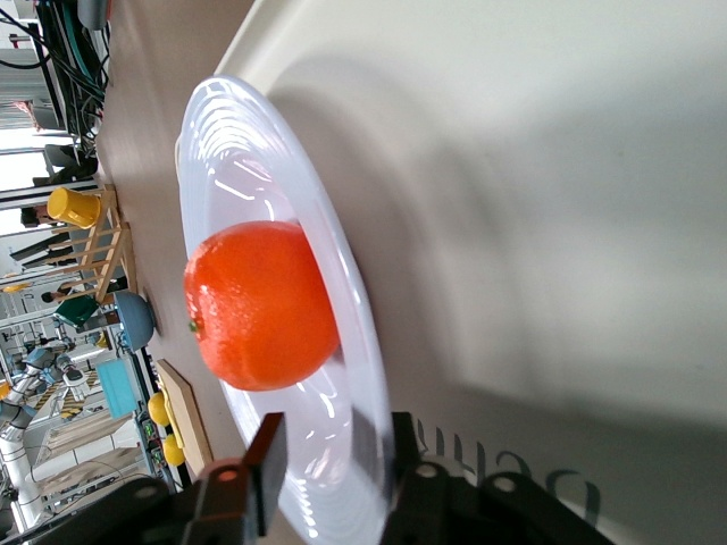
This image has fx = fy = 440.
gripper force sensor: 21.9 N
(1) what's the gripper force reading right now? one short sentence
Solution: the gripper force reads 21.9 N.
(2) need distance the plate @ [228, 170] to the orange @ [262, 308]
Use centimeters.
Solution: 9.0 cm
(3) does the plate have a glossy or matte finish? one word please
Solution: glossy
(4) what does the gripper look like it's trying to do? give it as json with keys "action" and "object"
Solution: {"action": "grasp by the rim", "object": "white plate"}
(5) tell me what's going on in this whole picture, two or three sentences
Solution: the view is turned sideways and shows an orange fruit sitting on a shiny white plate, with the dark jaws of a gripper at the plate's edge. behind it on the table there's a yellow cup on a wooden rack, a blue bowl and some yellow items by a wooden board. further back is a cluttered, bright room with a robot arm and lots of equipment.
